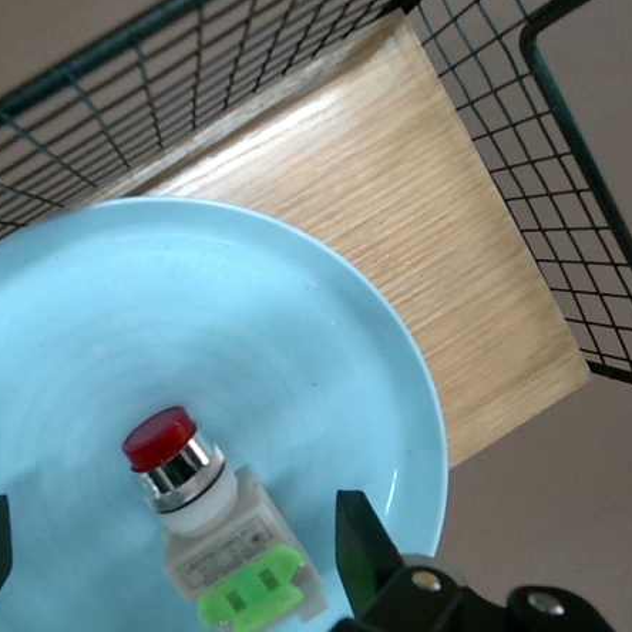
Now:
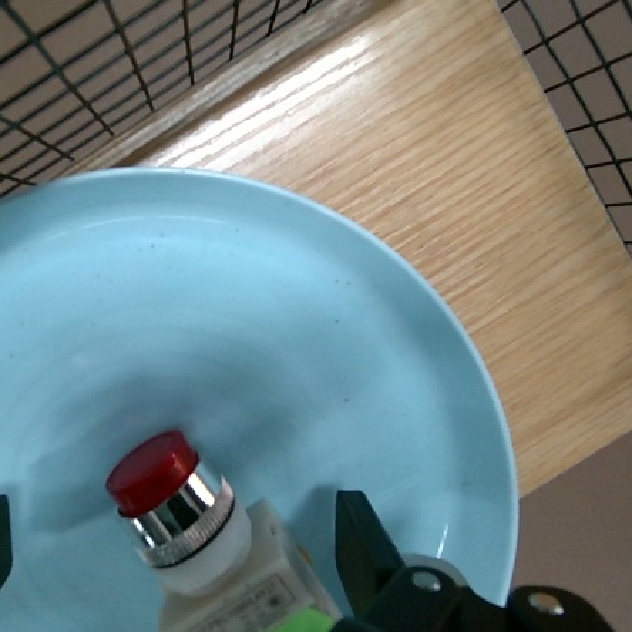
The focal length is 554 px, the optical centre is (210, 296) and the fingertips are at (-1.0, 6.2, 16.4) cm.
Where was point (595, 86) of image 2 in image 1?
[507, 139]
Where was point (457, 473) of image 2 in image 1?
[401, 444]
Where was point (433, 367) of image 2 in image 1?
[383, 360]
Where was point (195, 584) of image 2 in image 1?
[192, 526]
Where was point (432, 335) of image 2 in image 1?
[382, 333]
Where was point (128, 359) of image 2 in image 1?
[139, 348]
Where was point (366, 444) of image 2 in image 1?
[330, 420]
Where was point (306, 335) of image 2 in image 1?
[283, 331]
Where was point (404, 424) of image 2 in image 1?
[360, 405]
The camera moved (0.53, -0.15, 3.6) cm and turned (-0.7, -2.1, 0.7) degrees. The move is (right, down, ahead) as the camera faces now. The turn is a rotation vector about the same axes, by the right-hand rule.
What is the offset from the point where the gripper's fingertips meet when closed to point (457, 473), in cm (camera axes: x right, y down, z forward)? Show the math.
In image 1: (401, 444)
Lens distortion: small
With the camera's turn undone = (401, 444) rotated by (0.7, 2.1, -0.7) degrees = (425, 436)
Parallax in y = 436 - 473 = -37 px
Pixels from centre = 436 - 296 = 140 px
Depth = (focal length * move down - pixels from centre * move ahead) / parallax = (554 * (-0.15) - 140 * 3.6) / (-37) = (-83.1 - 504) / (-37) = -587.1 / (-37) = 15.9 cm
Right of the camera = (x - centre x) * depth / focal length = (457 - 210) * 15.9 / 554 = 7.1 cm
Down from the camera = (y - centre y) * depth / focal length = (473 - 296) * 15.9 / 554 = 5.1 cm
Offset = (right, down, depth) - fingertips = (7.1, 5.1, 15.9) - (-1.0, 6.2, 16.4) = (8.1, -1.1, -0.5) cm
Is that point where the fingertips would close? no
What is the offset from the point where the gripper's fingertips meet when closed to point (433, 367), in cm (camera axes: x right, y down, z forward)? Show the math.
In image 1: (383, 360)
Lens distortion: small
With the camera's turn undone = (383, 360) rotated by (0.7, 2.1, -0.7) degrees = (406, 352)
Parallax in x = 406 - 433 = -27 px
Pixels from centre = 406 - 210 = 196 px
Depth = (focal length * move right - pixels from centre * move ahead) / parallax = (554 * 0.53 - 196 * 3.6) / (-27) = (293.62 - 705.6) / (-27) = -411.98 / (-27) = 15.3 cm
Right of the camera = (x - centre x) * depth / focal length = (433 - 210) * 15.3 / 554 = 6.2 cm
Down from the camera = (y - centre y) * depth / focal length = (367 - 296) * 15.3 / 554 = 2.0 cm
Offset = (right, down, depth) - fingertips = (6.2, 2.0, 15.3) - (-1.0, 6.2, 16.4) = (7.2, -4.2, -1.1) cm
Is that point where the fingertips would close? no
